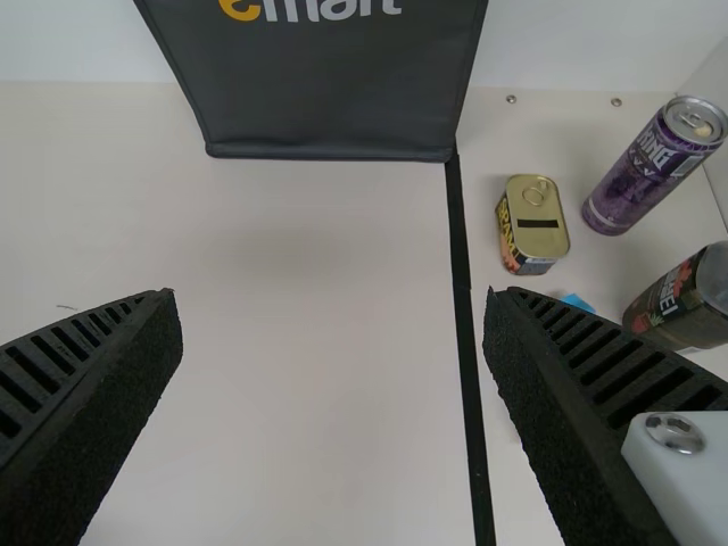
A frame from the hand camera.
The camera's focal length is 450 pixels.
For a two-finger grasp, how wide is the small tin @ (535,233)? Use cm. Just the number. 6.3
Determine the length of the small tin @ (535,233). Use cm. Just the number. 10.9
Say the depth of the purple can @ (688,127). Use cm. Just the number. 37.8
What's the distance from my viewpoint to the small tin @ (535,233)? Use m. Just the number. 0.452
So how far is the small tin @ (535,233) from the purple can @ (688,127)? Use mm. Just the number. 153
